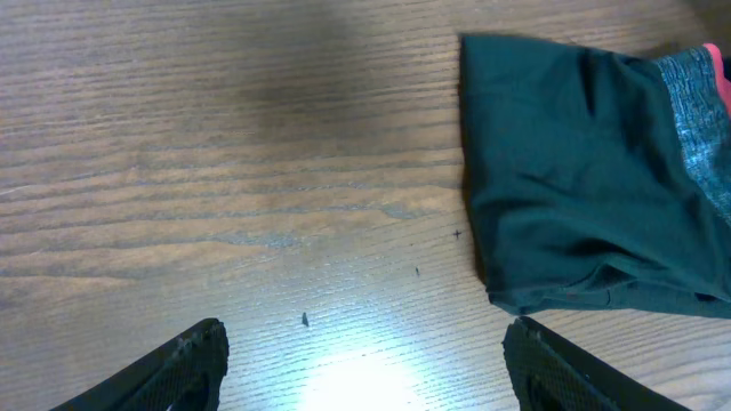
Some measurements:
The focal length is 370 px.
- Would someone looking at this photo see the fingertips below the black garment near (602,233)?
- yes
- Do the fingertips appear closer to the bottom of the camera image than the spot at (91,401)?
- no
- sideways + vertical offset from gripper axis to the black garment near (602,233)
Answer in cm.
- right: 16.2 cm; down: 5.7 cm
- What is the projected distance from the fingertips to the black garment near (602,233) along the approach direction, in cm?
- 15.0 cm
